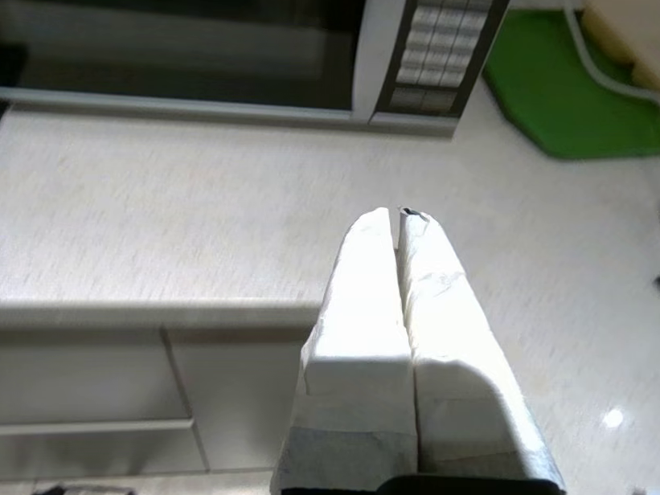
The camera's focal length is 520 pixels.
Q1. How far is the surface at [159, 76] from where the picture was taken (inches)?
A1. The surface at [159, 76] sits about 19.8 inches away.

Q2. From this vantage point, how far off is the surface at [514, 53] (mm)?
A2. It's 702 millimeters away.

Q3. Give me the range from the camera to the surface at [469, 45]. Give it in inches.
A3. Its depth is about 18.8 inches.

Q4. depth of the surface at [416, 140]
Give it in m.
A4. It's roughly 0.573 meters from the lens.

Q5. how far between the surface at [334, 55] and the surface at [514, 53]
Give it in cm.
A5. Around 33.3 centimeters, point to point.

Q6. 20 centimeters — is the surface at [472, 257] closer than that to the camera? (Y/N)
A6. N

